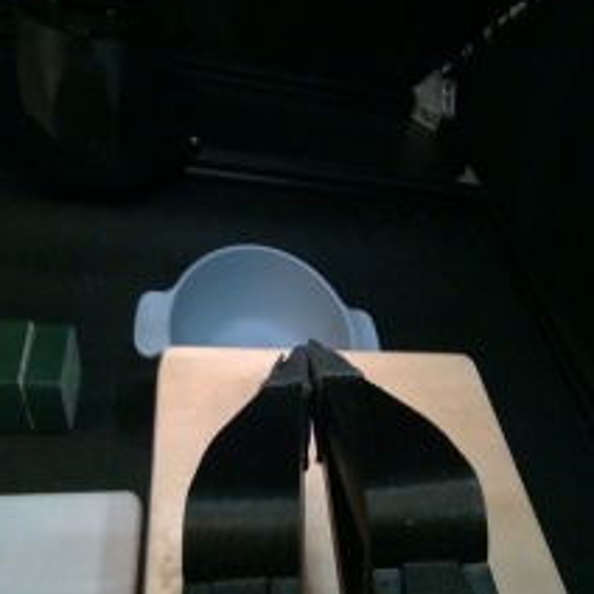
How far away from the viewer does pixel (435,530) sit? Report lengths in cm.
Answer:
7
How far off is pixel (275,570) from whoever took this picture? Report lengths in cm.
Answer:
7
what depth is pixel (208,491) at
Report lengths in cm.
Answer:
7
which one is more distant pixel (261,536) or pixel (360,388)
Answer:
pixel (360,388)
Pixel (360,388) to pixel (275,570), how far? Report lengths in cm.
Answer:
4
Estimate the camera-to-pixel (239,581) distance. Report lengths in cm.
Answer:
7
